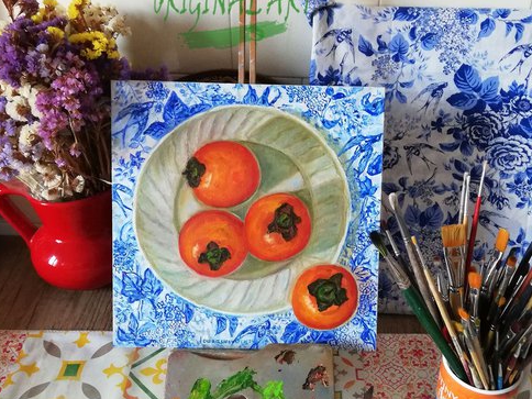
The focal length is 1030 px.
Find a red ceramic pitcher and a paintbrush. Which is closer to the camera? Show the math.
Red ceramic pitcher: pixel (64, 237), depth: about 104.2 cm
Paintbrush: pixel (418, 306), depth: about 88.9 cm
Compare the depths: 88.9 < 104.2
Closer: paintbrush
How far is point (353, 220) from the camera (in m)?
0.981
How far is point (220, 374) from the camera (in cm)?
97.0
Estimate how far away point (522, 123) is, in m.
1.018
